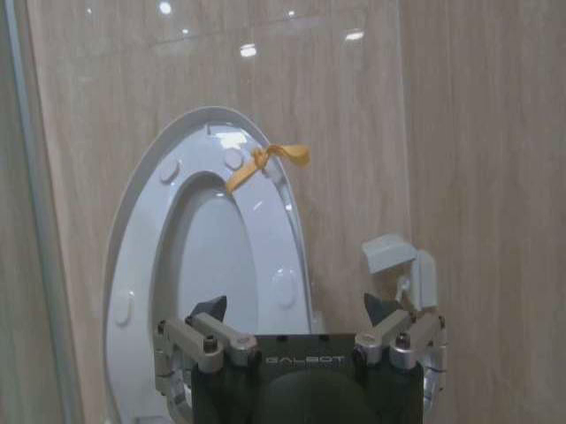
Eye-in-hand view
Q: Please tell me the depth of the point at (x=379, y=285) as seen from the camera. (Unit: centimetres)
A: 78.1 cm
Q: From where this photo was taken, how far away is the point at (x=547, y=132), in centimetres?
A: 31.8 cm
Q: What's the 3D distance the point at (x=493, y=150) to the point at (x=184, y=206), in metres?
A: 0.536 m
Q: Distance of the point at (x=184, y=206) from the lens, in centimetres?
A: 56.6 cm
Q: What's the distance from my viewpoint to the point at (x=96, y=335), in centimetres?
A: 83.2 cm
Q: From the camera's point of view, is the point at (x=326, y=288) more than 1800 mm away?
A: No
